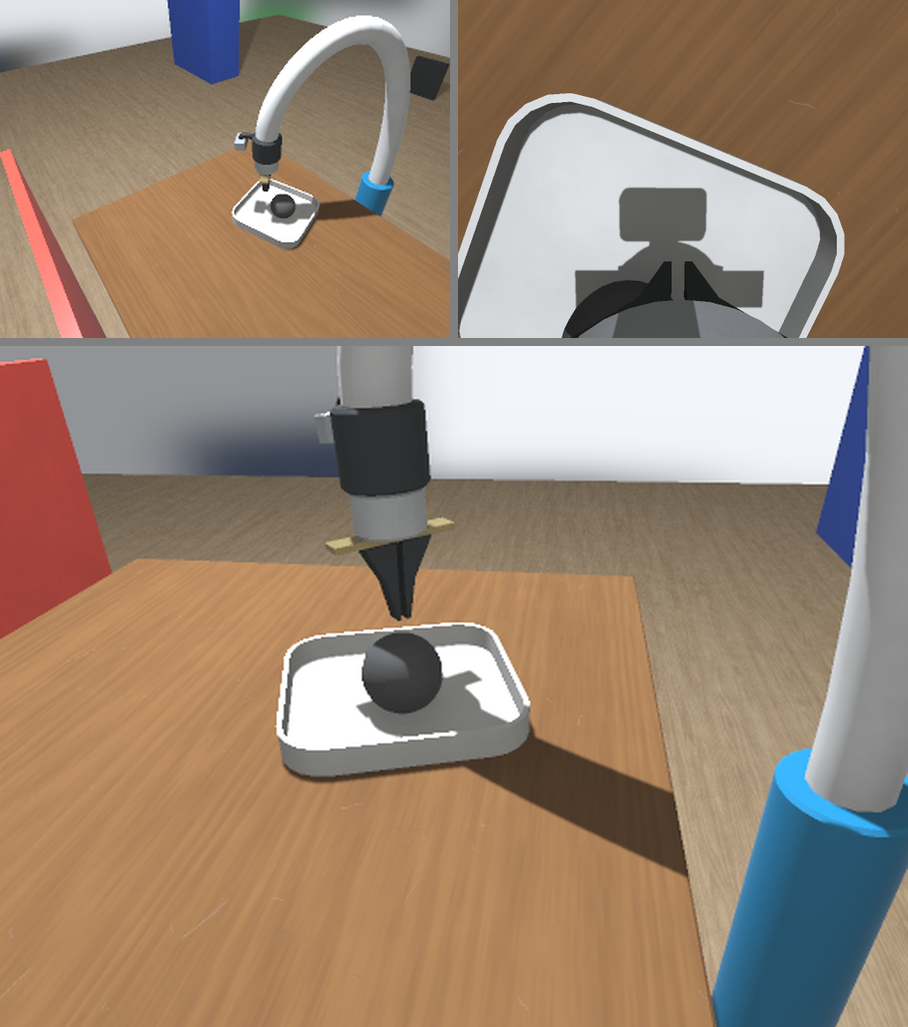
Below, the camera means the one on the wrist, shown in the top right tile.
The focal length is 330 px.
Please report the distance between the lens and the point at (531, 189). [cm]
The camera sees the point at (531, 189) at a depth of 19.4 cm.
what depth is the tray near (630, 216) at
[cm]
Seen from the camera, the tray near (630, 216) lies at a depth of 19.9 cm.
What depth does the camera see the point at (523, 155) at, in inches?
From the viewpoint of this photo, the point at (523, 155) is 7.5 in away.
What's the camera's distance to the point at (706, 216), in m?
The point at (706, 216) has a depth from the camera of 0.200 m.
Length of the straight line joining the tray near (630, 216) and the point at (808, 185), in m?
The distance separating the tray near (630, 216) and the point at (808, 185) is roughly 0.110 m.
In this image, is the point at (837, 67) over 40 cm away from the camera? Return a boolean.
False
